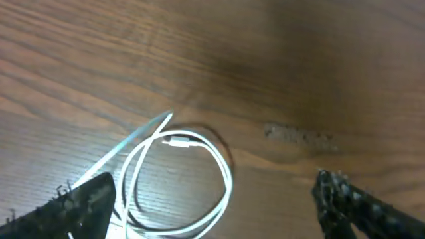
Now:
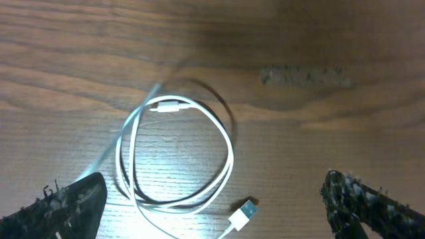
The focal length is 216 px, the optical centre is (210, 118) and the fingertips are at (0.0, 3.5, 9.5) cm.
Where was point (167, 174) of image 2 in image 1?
[163, 203]
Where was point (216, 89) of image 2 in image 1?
[222, 133]
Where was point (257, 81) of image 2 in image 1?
[261, 133]
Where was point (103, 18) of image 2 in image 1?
[138, 52]
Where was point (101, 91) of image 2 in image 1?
[119, 116]
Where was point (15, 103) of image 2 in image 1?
[34, 111]
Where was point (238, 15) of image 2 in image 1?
[254, 75]
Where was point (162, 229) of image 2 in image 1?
out of view
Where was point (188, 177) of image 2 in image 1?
[182, 209]
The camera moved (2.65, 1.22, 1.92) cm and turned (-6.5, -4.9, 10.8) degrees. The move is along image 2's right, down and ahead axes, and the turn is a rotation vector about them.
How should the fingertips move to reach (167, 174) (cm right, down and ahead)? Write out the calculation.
Match in image 1: (163, 203)
Lens distortion: small
Corrected for the turn = (163, 203) rotated by (6.5, 4.9, -10.8) degrees = (197, 180)
Shift in x = 197 - 167 = 30 px
Pixels from centre = 197 - 210 = -13 px
Depth = (focal length × move right - pixels from centre × move ahead) / shift = (216 × 2.65 - (-13) × 1.92) / 30 = (572.4 - (-24.96)) / 30 = 597.36 / 30 = 19.9 cm
Right of the camera = (x - centre x) × depth / focal length = (167 - 210) × 19.9 / 216 = -4.0 cm
Down from the camera = (y - centre y) × depth / focal length = (174 - 118) × 19.9 / 216 = 5.2 cm
Offset = (right, down, depth) - fingertips = (-4.0, 5.2, 19.9) - (0.0, 3.5, 9.5) = (-4.0, 1.7, 10.4) cm
Between the fingers? no
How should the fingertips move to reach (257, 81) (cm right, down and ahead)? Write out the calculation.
Match in image 1: (261, 133)
Lens distortion: small
Corrected for the turn = (261, 133) rotated by (6.5, 4.9, -10.8) degrees = (281, 97)
Shift in x = 281 - 257 = 24 px
Pixels from centre = 281 - 210 = 71 px
Depth = (focal length × move right - pixels from centre × move ahead) / shift = (216 × 2.65 - 71 × 1.92) / 24 = (572.4 - 136.32) / 24 = 436.08 / 24 = 18.2 cm
Right of the camera = (x - centre x) × depth / focal length = (257 - 210) × 18.2 / 216 = 4.0 cm
Down from the camera = (y - centre y) × depth / focal length = (81 - 118) × 18.2 / 216 = -3.1 cm
Offset = (right, down, depth) - fingertips = (4.0, -3.1, 18.2) - (0.0, 3.5, 9.5) = (4.0, -6.6, 8.7) cm
Between the fingers? no
